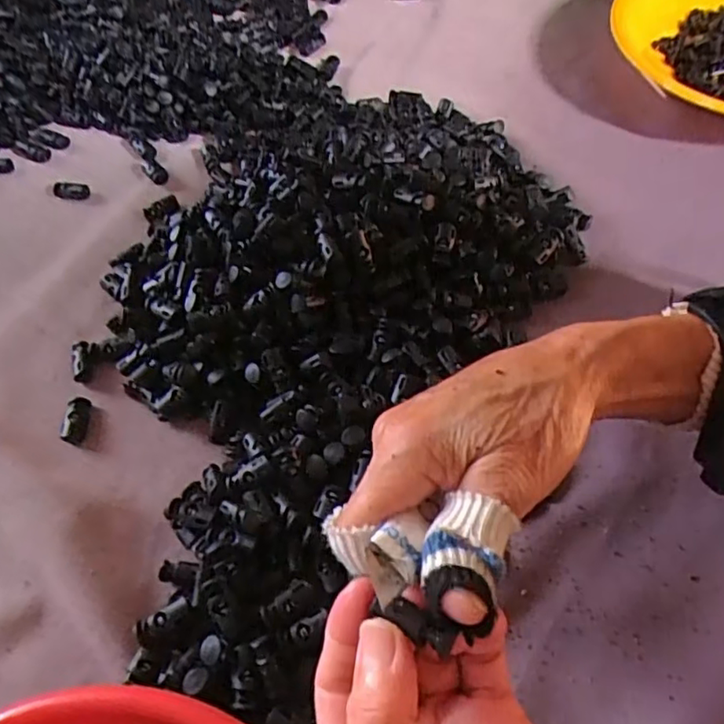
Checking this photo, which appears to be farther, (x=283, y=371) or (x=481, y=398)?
(x=283, y=371)

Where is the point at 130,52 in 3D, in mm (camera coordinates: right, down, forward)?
(-202, -270, 521)

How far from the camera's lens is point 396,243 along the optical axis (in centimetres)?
37.7

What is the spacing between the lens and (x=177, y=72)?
1.660 feet

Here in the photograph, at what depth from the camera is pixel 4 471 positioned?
344mm

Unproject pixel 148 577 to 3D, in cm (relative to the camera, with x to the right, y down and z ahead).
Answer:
(-11.3, 11.4, 31.6)

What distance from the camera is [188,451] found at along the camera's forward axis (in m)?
0.355

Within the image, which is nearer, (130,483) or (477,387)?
(477,387)

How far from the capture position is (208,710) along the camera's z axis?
0.258 m

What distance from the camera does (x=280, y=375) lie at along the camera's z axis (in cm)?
35.2

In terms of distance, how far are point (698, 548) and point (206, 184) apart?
408mm

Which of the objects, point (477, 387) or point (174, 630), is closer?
point (477, 387)

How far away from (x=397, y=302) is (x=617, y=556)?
0.608 feet

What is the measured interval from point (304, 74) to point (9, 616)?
1.492 ft

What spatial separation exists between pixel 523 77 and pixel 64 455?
466 millimetres

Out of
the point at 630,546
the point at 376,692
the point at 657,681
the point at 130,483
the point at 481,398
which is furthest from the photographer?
the point at 130,483

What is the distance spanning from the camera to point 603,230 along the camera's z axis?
1.380 feet

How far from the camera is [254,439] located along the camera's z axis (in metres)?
0.339

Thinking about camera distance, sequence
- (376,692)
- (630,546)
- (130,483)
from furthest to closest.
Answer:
(130,483) → (630,546) → (376,692)

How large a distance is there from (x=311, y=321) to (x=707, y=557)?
0.810 ft

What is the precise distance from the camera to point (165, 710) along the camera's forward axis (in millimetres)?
259

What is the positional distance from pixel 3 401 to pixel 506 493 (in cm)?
32.7

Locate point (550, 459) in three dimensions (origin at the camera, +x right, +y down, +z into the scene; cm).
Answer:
(6.4, 3.3, 20.2)
